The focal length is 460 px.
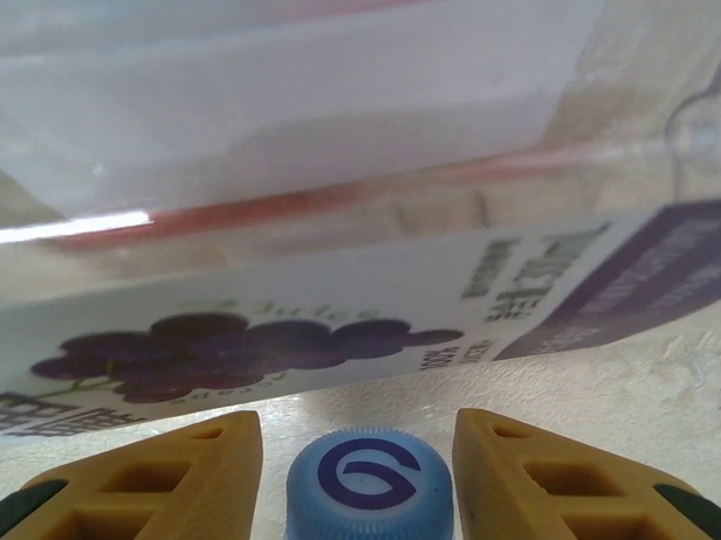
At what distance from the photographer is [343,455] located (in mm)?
90

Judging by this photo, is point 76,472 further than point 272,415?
No

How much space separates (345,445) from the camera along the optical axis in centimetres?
9.2

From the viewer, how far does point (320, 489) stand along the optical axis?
8.3 centimetres

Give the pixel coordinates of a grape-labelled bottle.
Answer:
(276, 339)

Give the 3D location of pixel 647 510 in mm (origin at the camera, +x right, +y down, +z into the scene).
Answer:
(36, 30, 58)

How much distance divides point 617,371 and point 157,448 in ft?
0.34

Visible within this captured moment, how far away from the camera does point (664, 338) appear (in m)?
0.11

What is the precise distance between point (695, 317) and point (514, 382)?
0.148 ft

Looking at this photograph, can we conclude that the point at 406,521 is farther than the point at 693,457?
No

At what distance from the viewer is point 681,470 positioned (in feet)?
0.40

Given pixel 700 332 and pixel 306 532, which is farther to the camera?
pixel 700 332

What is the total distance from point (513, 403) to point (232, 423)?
67mm

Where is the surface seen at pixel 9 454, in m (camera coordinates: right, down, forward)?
(-0.083, 0.044, 0.108)

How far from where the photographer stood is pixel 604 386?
11.3cm

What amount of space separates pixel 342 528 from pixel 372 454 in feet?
0.05

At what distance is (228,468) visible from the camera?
7.3 centimetres

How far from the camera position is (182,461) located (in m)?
0.07
